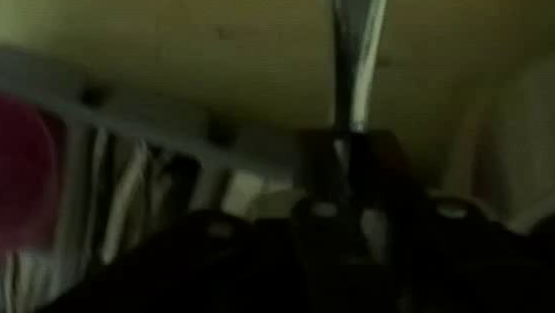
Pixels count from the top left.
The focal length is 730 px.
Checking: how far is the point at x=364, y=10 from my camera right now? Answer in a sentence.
From the lens, the point at x=364, y=10 is about 6.0 in away.
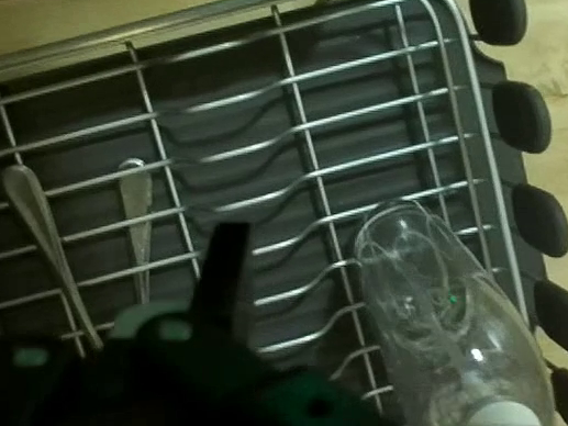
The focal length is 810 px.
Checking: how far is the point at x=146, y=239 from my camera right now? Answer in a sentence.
From the lens, the point at x=146, y=239 is about 20.3 in away.
